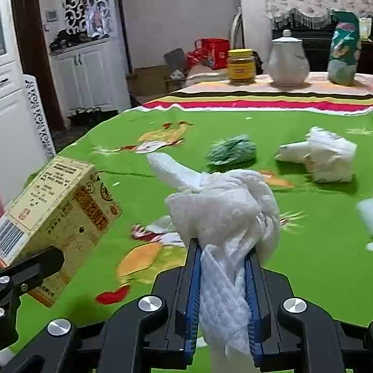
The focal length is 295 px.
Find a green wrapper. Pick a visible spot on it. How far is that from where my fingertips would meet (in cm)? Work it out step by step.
Where the fingertips would meet: pixel (223, 257), depth: about 12.9 cm
Green wrapper: pixel (232, 150), depth: about 42.6 cm
Forward = object depth - fingertip depth = 42.6 - 12.9 = 29.7 cm
Right of the fingertips: about 1.5 cm
Down from the fingertips: about -7.4 cm
Total distance = sqrt(forward^2 + right^2 + down^2) = sqrt(29.7^2 + 1.5^2 + (-7.4)^2) = 30.6 cm
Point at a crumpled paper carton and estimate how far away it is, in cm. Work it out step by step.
Pixel: (328, 155)
Edges: (309, 176), (330, 132)
Apparent size = sqrt((330 - 309)^2 + (176 - 132)^2) = 49 px
Actual size: about 6.5 cm
Depth = focal length * actual size / apparent size = 295 * 6.5 / 49 = 39.1 cm
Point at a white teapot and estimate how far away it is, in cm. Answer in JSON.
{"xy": [288, 57], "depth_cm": 77.9}
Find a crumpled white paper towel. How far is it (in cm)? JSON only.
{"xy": [228, 215], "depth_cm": 11.0}
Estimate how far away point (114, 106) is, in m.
3.24
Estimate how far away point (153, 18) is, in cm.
369.2
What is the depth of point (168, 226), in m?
0.33
